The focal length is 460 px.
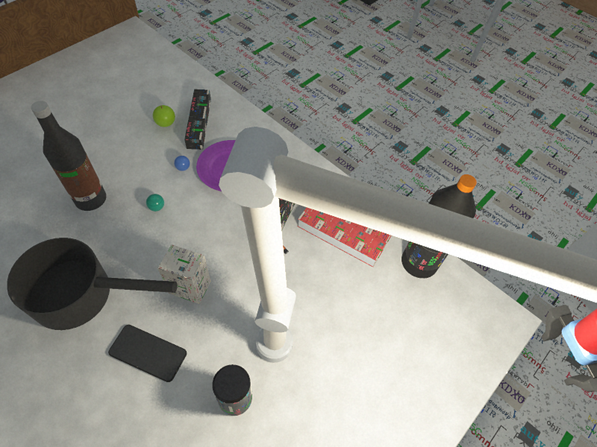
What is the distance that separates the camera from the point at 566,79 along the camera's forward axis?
249.2 centimetres

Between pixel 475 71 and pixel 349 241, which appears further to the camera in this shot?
pixel 475 71

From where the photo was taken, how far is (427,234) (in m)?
0.467

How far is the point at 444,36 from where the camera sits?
103.97 inches

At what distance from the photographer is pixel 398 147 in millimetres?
2148

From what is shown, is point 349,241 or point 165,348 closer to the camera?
point 165,348

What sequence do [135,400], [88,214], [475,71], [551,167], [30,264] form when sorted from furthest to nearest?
[475,71], [551,167], [88,214], [30,264], [135,400]

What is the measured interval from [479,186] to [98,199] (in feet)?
5.273

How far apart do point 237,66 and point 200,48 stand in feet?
0.812

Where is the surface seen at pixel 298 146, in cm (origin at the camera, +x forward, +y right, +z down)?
(125.8, 0.1, -21.3)

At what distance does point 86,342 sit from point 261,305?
0.420 m

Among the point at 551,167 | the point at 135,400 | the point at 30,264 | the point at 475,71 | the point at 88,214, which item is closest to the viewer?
the point at 135,400

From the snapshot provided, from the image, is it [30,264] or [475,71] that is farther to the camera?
[475,71]

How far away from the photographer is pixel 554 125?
2289mm

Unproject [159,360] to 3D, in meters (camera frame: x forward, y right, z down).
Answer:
(0.914, -0.279, 0.276)

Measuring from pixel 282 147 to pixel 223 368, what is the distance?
1.581 feet

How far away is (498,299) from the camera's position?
3.412 feet

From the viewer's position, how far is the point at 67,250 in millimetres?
992

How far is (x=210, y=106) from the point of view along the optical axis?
4.334ft

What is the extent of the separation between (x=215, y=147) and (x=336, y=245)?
0.429 metres

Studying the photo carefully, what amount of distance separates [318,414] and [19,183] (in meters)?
0.908

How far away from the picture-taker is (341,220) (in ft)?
3.583

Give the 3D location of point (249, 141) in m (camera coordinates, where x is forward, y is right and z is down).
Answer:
(0.460, -0.049, -0.083)
